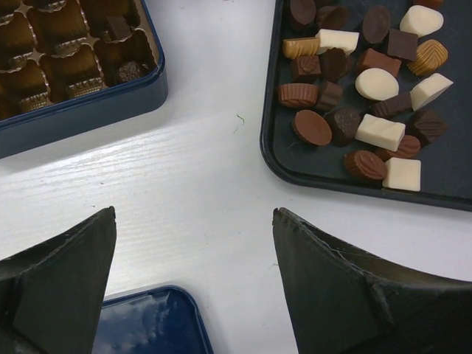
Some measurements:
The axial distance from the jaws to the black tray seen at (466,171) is 108 millimetres.
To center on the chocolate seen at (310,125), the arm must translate right.
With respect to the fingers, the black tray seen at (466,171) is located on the right.
